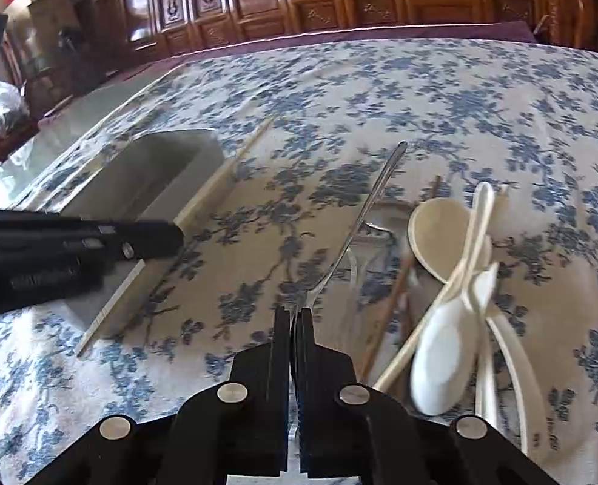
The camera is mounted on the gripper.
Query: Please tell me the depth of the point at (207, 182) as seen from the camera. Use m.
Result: roughly 0.317 m
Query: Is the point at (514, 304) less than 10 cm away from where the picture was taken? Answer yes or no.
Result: no
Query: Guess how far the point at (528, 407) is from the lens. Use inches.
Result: roughly 5.5 in
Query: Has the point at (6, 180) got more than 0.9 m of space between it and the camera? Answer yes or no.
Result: no
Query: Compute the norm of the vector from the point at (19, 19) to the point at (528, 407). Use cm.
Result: roughly 240.9 cm
